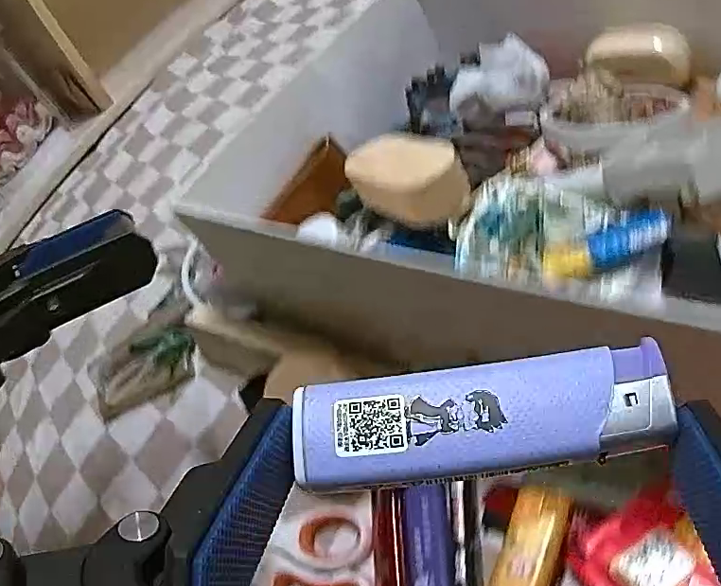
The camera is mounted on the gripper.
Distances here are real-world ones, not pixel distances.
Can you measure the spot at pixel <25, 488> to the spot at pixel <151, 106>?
~498 millimetres
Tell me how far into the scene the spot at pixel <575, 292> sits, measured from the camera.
~156 millimetres
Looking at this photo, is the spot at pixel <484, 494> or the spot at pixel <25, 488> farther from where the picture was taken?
The spot at pixel <25, 488>
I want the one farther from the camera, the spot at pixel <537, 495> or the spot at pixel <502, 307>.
The spot at pixel <537, 495>
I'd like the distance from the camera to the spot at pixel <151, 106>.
~699 millimetres
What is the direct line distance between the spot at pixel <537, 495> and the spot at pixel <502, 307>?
~88 millimetres
